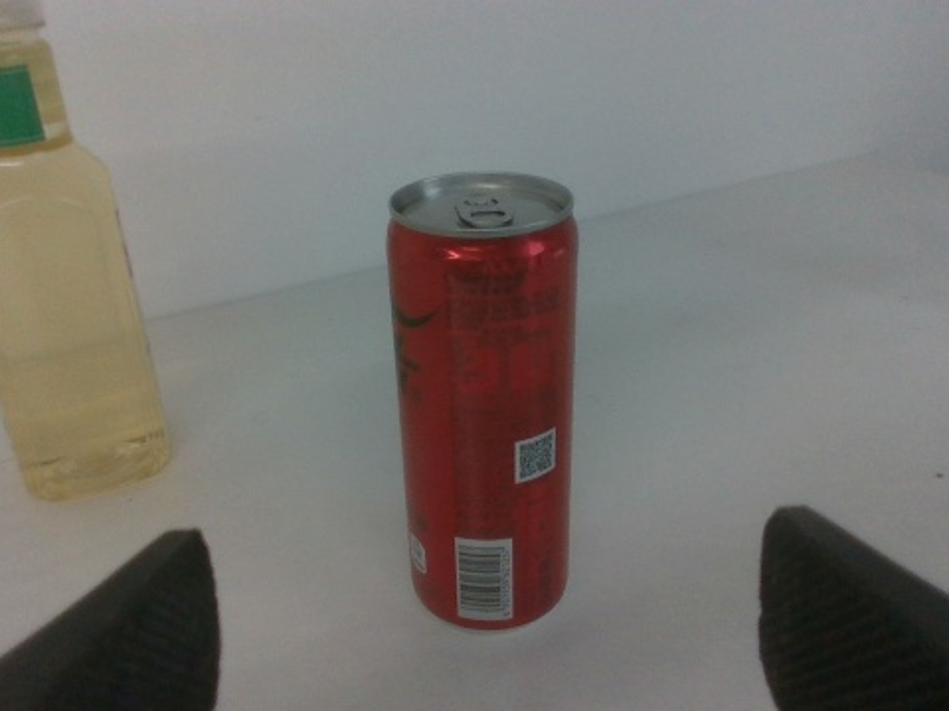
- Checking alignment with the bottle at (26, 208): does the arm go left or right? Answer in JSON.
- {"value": "left"}
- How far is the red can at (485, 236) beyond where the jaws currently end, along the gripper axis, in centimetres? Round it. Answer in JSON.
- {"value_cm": 13}
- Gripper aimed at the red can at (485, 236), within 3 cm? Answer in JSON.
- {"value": true}
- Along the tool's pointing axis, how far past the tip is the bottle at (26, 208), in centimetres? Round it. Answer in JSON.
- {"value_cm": 23}
